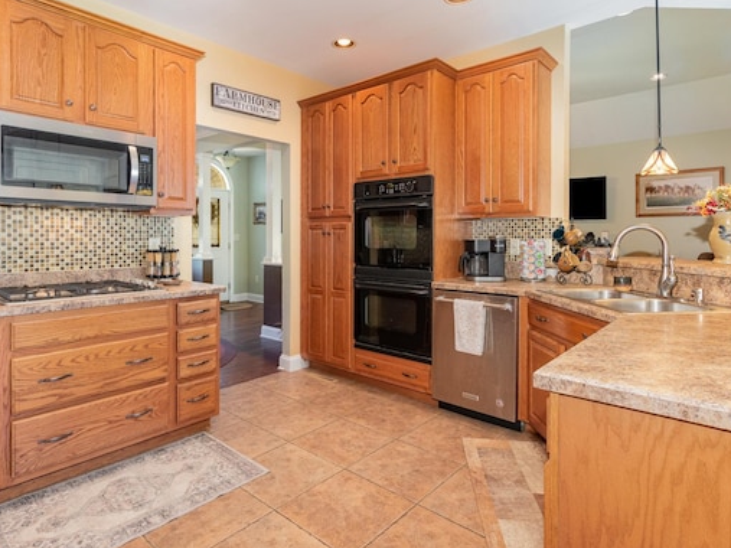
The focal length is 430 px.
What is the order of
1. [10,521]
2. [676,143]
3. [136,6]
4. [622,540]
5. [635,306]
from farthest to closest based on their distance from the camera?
1. [676,143]
2. [136,6]
3. [635,306]
4. [10,521]
5. [622,540]

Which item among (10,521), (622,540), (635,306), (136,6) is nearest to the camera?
(622,540)

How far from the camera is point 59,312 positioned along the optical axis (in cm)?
202

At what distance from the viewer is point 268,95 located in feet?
12.0

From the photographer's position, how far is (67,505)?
76.8 inches

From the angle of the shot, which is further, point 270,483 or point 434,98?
point 434,98

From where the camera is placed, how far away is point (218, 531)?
1.82 metres

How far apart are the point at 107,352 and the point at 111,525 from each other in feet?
2.57

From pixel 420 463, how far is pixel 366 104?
2602 mm

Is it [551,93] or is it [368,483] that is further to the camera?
[551,93]

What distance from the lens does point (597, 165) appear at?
614cm

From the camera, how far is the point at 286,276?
3.98 metres

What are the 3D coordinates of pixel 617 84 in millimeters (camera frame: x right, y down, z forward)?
(3015, -2273, 5181)

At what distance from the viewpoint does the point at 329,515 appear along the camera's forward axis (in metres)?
1.94

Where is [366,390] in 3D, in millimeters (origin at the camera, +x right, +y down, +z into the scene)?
(9, 929, 3510)

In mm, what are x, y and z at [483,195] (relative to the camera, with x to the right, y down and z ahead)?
(855, -573, 3144)

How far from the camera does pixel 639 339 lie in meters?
1.33

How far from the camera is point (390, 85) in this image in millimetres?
3253

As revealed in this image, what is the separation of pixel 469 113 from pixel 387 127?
0.61 meters

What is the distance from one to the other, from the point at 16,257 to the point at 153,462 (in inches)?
54.2

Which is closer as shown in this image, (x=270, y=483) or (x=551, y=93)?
(x=270, y=483)

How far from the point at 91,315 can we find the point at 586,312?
244 centimetres

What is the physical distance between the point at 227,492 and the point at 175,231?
181cm
